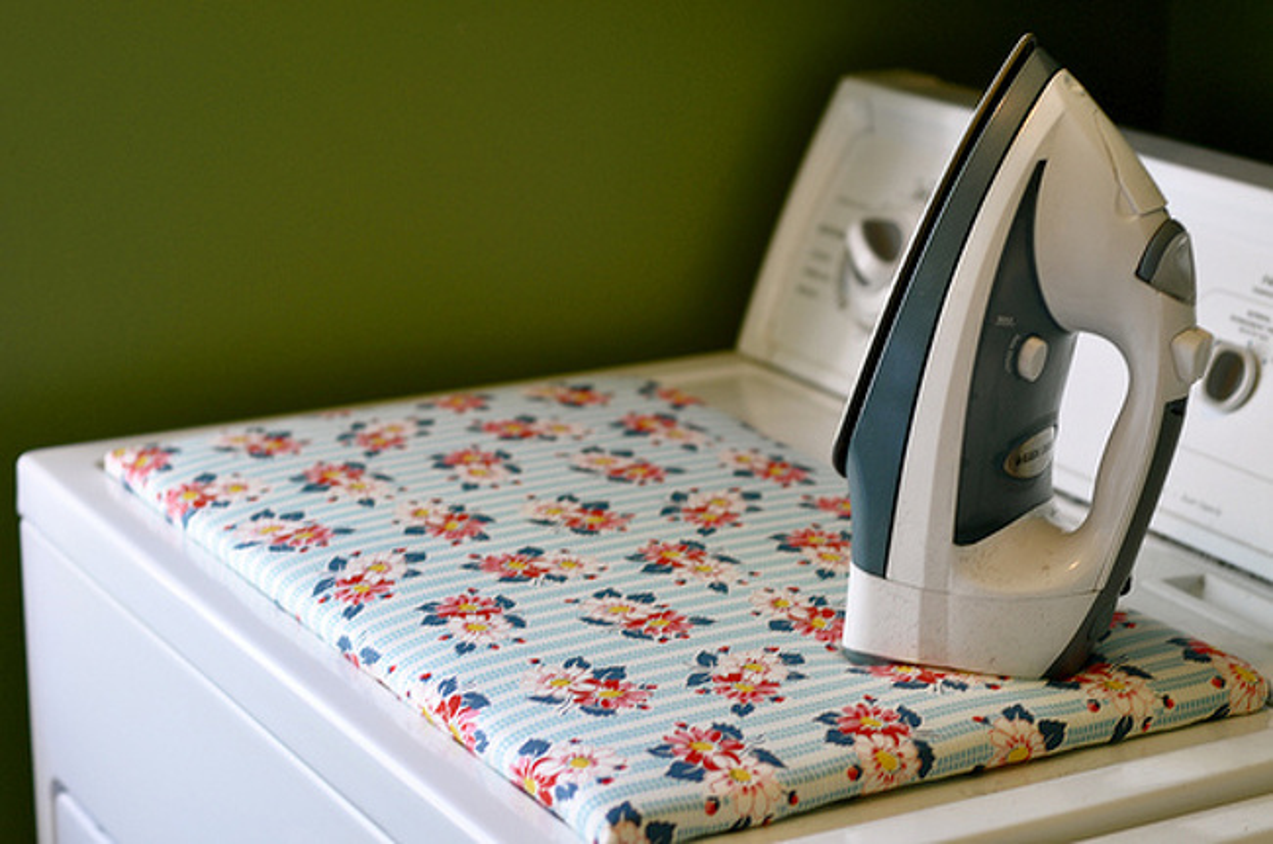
| the steam control button located at (1170, 263) width, estimated | 2.4 centimeters. |
| camera range to the steam control button located at (1170, 263) | 114.1 centimeters. |
